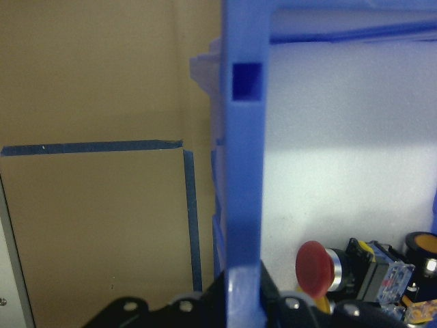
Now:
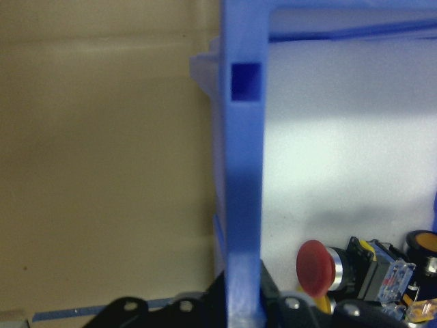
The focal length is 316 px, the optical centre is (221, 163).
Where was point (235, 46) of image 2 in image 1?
moved
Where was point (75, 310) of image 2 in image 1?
[42, 147]
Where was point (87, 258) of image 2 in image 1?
[55, 87]
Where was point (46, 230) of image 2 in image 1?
[16, 52]
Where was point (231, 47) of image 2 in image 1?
moved
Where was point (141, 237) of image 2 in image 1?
[108, 67]
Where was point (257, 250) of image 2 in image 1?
moved
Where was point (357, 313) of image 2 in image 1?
on the gripper
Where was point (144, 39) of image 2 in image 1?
out of view
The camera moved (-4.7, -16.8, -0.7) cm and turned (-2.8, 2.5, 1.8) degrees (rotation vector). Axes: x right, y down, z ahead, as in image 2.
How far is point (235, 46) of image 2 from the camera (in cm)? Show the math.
In image 1: it moved, so can't triangulate
Depth by eye ≈ 8.5 cm
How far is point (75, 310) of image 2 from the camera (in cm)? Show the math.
In image 1: (42, 147)
Lens distortion: small
Without the rotation = (42, 147) rotated by (2.8, -2.5, -1.8) degrees = (22, 137)
Disparity in y = 137 - 310 = -173 px
Pixels from centre = 137 - 163 = -26 px
Depth = (focal length × move down - pixels from centre × move ahead) / disparity = (316 × (-16.8) - (-26) × (-0.7)) / (-173) = (-5308.8 - 18.2) / (-173) = -5327 / (-173) = 30.8 cm
